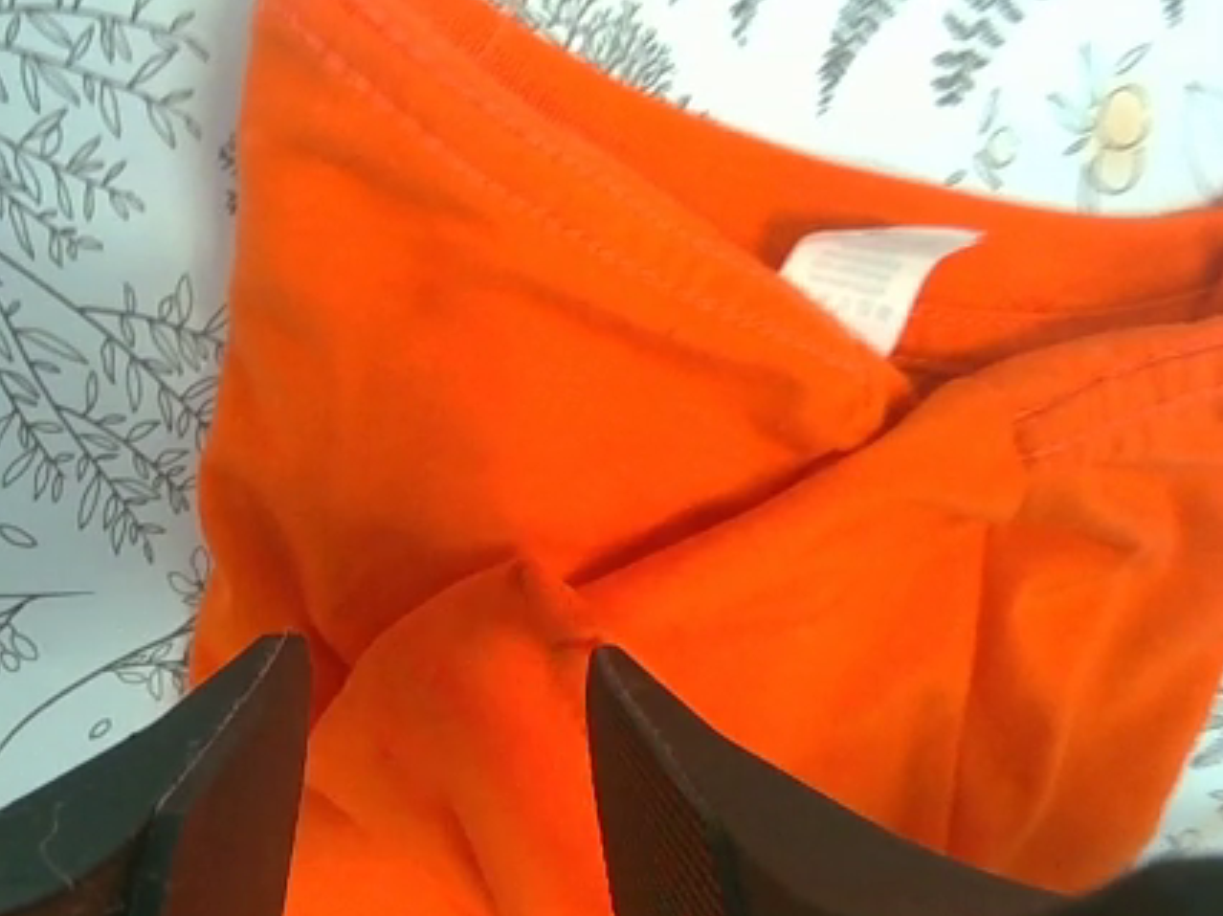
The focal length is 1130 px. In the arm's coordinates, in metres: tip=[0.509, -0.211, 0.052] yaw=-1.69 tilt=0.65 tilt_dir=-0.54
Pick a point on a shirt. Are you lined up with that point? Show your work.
Shirt: at (529, 323)
Where the gripper would land if it went straight down: (410, 631)
Error right in the picture ≈ 0.017 m
Error up in the picture ≈ 0.044 m
Picture right, in the arm's axes = (cos(yaw), sin(yaw)) = (cos(-1.69), sin(-1.69)) = (-0.119, -0.993)
Picture up, in the arm's axes = (-sin(yaw), cos(yaw)) = (0.993, -0.119)
Move = error right · picture right + error up · picture up = 0.017 · (-0.119, -0.993) + 0.044 · (0.993, -0.119) = (0.042, -0.022) m
Target = tip + move = (0.509, -0.211) + (0.042, -0.022) = (0.551, -0.233) m
Distance to move = √(0.042² + (-0.022)²) = 0.047 m
Lined up (within 0.02 m)? 0.047 ≥ 0.02, so no
